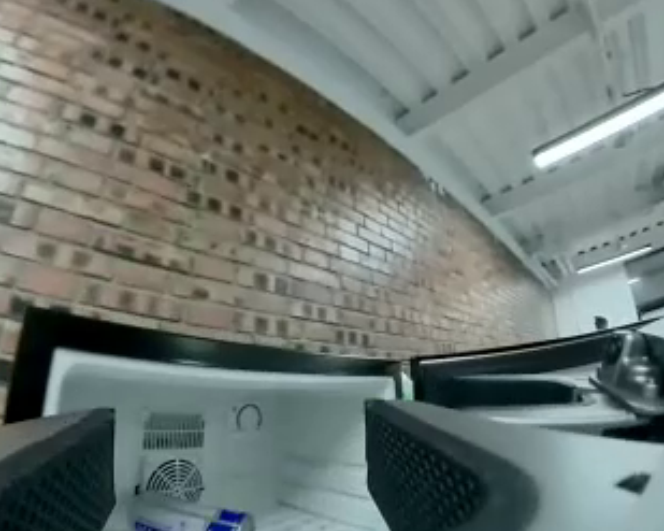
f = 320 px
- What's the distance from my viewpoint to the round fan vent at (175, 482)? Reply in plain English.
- The range from the camera to the round fan vent at (175, 482) is 13.5 inches.
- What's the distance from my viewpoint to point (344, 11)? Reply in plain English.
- The range from the camera to point (344, 11) is 61.0 inches.
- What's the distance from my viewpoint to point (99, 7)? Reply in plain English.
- The range from the camera to point (99, 7) is 27.5 inches.
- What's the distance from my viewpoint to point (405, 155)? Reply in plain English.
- The range from the camera to point (405, 155) is 84.2 inches.
